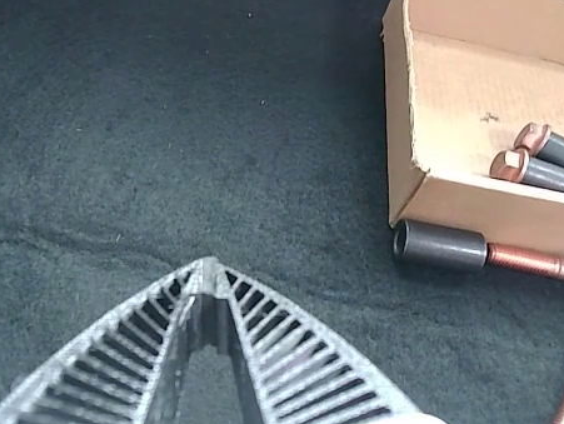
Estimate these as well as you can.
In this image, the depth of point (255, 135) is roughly 24.5 cm.
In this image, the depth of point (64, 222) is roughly 20.4 cm.
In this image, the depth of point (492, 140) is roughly 27.3 cm.
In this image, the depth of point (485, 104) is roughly 28.6 cm.
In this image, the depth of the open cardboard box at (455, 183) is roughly 20.3 cm.
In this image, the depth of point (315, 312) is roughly 20.4 cm.
